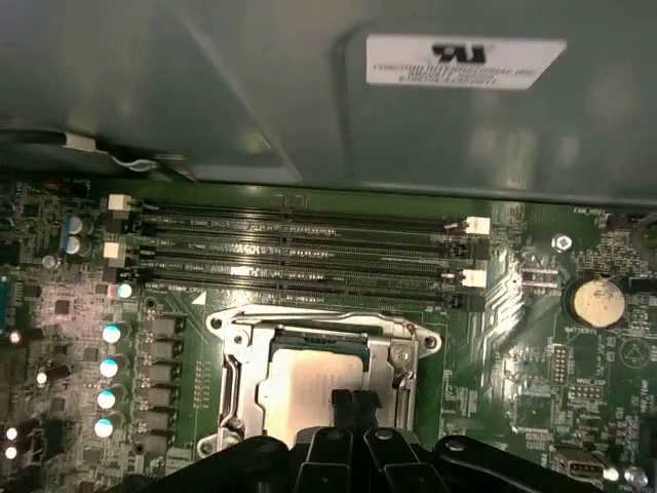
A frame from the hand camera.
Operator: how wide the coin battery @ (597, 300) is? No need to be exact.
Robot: 2 centimeters
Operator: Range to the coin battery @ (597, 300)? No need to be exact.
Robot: 17 centimeters
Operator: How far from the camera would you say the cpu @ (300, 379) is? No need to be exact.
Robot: 17 centimeters
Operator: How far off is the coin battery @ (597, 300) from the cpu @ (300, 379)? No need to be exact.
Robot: 13 centimeters
